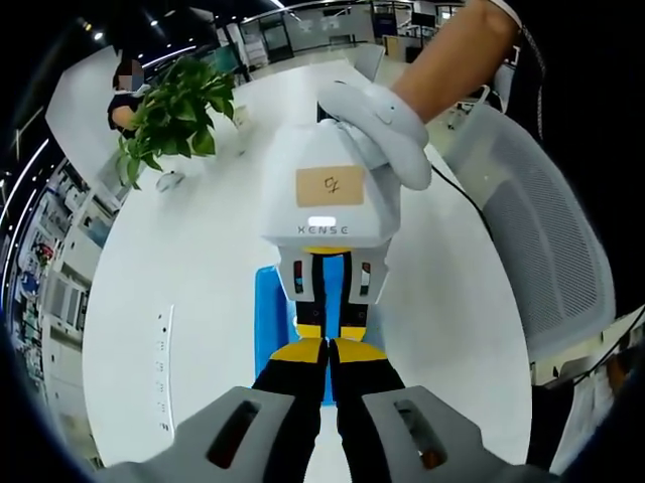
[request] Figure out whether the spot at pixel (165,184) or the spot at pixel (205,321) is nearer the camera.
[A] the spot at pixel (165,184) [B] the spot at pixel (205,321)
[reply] B
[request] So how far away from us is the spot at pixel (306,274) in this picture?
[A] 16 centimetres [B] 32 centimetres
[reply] A
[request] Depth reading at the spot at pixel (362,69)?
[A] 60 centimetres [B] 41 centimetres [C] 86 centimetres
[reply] C
